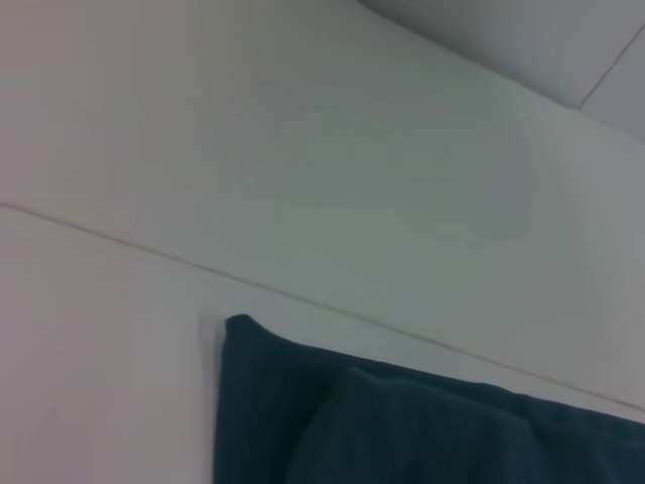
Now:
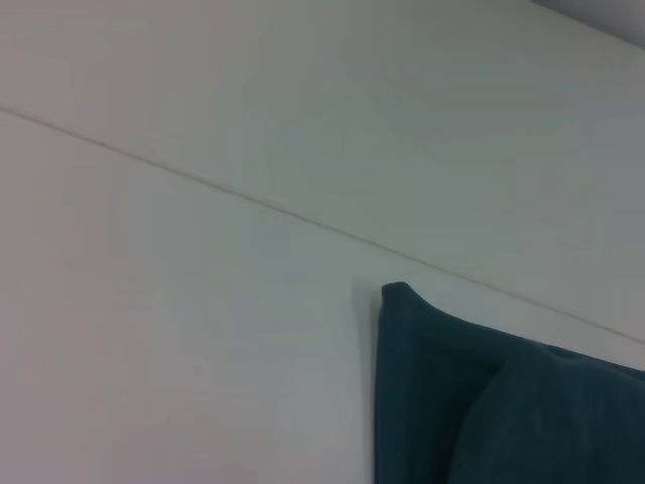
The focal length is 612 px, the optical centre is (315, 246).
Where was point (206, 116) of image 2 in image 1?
[43, 142]
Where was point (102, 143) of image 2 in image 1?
out of view
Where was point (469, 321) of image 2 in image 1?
[307, 343]
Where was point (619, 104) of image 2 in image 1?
[454, 121]
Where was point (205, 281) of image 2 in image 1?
[38, 325]
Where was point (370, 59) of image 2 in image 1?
[221, 78]
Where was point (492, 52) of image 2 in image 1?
[341, 70]
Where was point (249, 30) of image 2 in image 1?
[93, 45]
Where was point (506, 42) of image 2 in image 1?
[355, 59]
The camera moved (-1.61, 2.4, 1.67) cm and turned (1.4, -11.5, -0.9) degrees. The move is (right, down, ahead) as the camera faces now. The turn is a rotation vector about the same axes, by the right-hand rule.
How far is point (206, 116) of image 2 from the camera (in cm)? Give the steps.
In image 1: (43, 142)
Lens distortion: small
With the camera's turn undone = (43, 142) rotated by (-1.4, 11.5, 0.9) degrees = (182, 160)
Disparity in y = 160 - 116 = 44 px
Pixels from centre = 160 - 246 = -86 px
Depth = (focal length * move down - pixels from centre * move ahead) / disparity = (612 * 2.4 - (-86) * 1.67) / 44 = (1468.8 - (-143.62)) / 44 = 1612.42 / 44 = 36.6 cm
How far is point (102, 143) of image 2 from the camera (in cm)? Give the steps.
In image 1: out of view, so can't triangulate
Depth ~ 30.9 cm
